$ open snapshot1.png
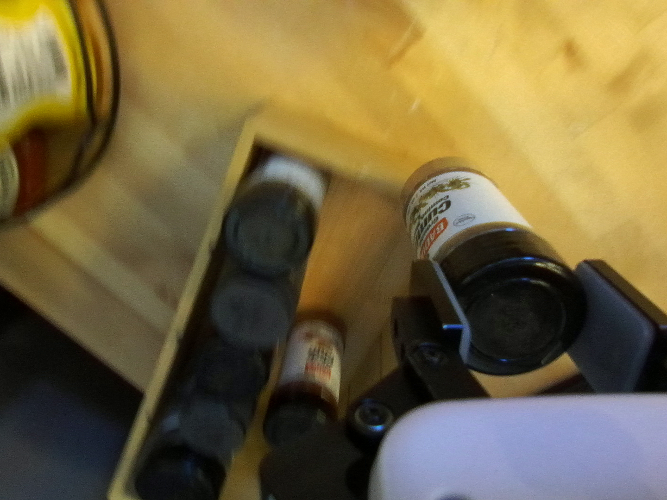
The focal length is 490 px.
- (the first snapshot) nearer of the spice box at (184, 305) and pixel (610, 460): pixel (610, 460)
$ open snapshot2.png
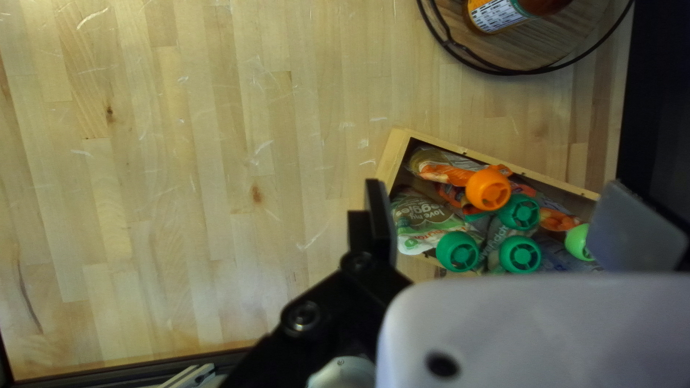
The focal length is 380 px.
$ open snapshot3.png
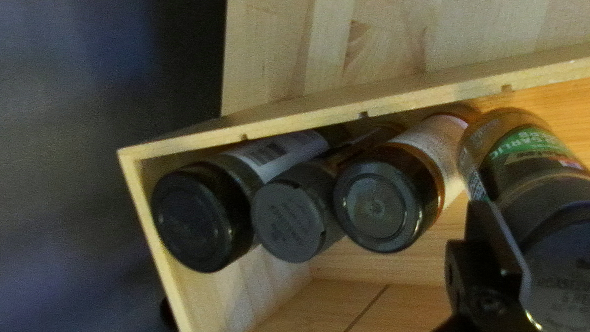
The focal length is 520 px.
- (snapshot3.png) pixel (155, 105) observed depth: 56.2 cm
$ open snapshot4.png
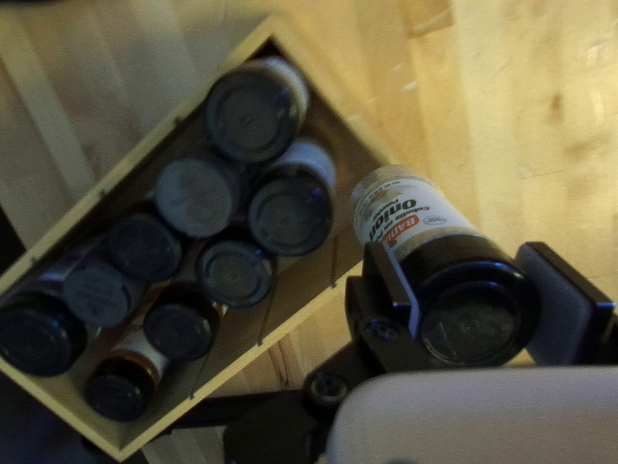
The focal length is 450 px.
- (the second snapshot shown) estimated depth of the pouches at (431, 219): 36.7 cm
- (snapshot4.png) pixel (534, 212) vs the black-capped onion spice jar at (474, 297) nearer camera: the black-capped onion spice jar at (474, 297)
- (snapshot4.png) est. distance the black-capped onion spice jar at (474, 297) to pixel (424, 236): 2.7 cm
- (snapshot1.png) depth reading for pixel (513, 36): 28.7 cm
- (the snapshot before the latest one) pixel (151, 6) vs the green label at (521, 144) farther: pixel (151, 6)
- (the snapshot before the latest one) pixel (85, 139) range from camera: 51.5 cm
